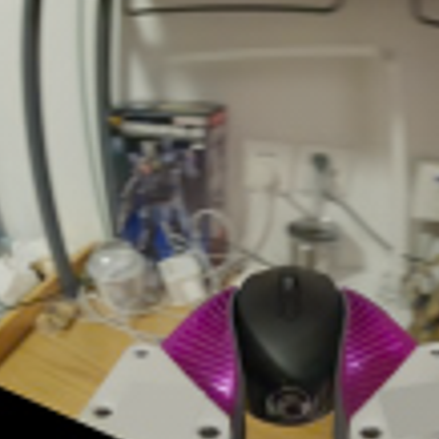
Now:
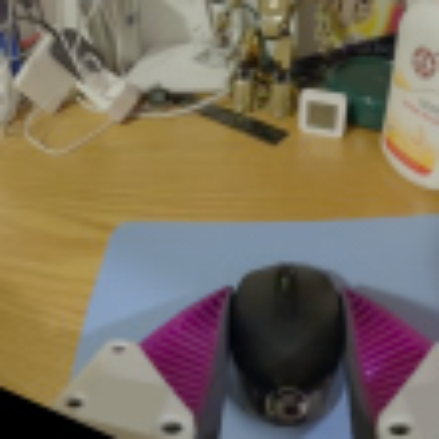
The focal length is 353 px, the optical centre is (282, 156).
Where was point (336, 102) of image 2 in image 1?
out of view
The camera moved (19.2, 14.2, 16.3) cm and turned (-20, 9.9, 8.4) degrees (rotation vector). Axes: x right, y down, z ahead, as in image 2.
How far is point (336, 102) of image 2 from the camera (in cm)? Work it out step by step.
Same point in image 1: out of view, so can't triangulate
Estimated depth ≈ 32.2 cm
